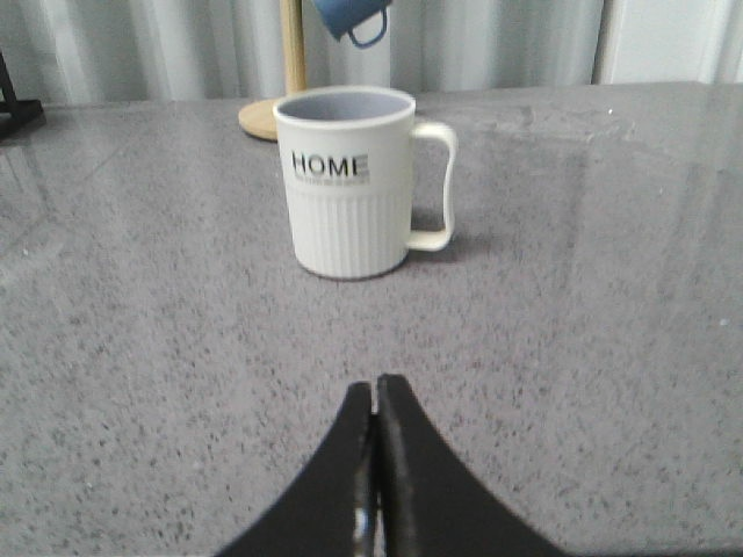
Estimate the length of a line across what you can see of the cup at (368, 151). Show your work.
True size ≈ 12.1 cm
Endpoints: (360, 86), (384, 270)
Apparent size = sqrt((384 - 360)^2 + (270 - 86)^2) = 186 px
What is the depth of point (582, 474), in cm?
22.8
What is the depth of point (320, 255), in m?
0.351
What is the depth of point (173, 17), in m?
0.718
